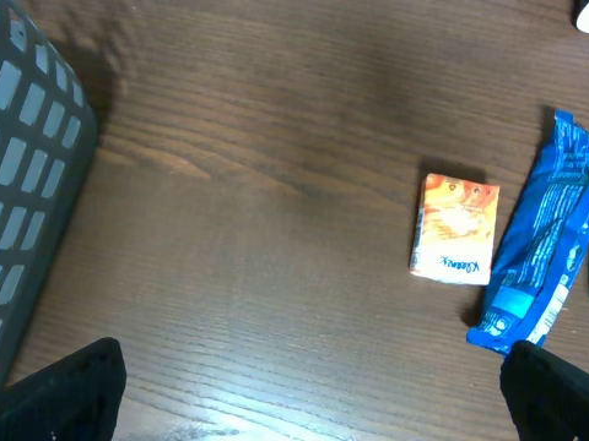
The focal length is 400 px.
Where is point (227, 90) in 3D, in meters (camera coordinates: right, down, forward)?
(-0.056, -0.110, 0.339)

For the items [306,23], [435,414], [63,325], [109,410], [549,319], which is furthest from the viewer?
[306,23]

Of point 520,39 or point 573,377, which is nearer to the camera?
point 573,377

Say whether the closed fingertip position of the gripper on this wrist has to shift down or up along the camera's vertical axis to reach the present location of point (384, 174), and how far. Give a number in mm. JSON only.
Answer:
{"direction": "up", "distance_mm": 71}

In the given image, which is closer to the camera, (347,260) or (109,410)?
(109,410)

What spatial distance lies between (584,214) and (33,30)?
378 mm

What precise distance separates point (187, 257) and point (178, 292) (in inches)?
1.08

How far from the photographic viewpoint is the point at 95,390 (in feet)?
0.29

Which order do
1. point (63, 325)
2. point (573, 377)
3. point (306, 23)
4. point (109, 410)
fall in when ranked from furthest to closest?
point (306, 23)
point (63, 325)
point (109, 410)
point (573, 377)

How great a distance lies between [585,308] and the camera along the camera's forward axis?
0.30m

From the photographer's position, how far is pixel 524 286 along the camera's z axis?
0.889 ft

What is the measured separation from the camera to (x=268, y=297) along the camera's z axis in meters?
0.31

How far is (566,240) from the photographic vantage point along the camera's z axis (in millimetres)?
273

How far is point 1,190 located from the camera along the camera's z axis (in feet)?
0.75

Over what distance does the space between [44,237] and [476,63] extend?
14.43 inches

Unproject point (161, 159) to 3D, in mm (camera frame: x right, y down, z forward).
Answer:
(-109, -50, 333)

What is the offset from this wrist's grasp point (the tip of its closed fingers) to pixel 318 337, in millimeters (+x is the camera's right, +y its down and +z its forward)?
(15, 56, 210)

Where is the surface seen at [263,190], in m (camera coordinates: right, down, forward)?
(-0.025, -0.024, 0.325)

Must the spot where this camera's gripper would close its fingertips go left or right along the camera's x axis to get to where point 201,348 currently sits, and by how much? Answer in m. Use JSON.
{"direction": "left", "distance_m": 0.074}

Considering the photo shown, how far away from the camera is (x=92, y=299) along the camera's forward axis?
1.043ft

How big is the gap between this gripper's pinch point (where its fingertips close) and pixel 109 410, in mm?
50

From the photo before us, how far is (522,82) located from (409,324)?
0.23 metres

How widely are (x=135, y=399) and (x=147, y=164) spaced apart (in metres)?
0.18

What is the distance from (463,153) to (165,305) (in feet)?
0.88

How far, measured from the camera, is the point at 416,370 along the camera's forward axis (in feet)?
0.98

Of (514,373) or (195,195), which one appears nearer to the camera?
(514,373)

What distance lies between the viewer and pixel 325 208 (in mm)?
320
